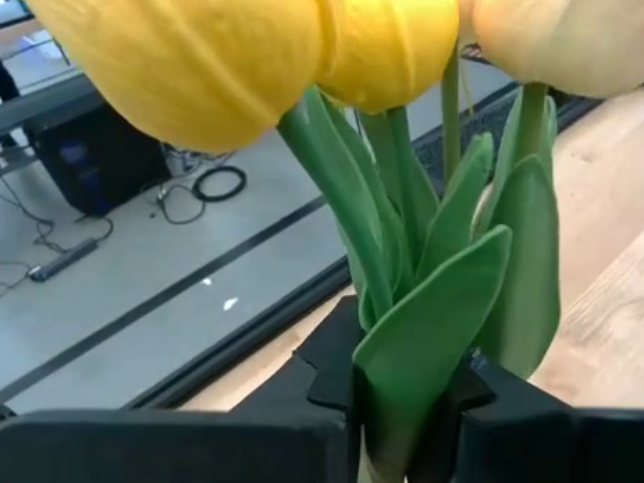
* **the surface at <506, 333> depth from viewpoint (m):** 0.10
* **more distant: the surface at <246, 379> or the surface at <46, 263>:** surface at <46, 263>
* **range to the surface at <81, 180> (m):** 2.21
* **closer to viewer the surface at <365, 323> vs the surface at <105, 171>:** surface at <365, 323>
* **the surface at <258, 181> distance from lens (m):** 2.35
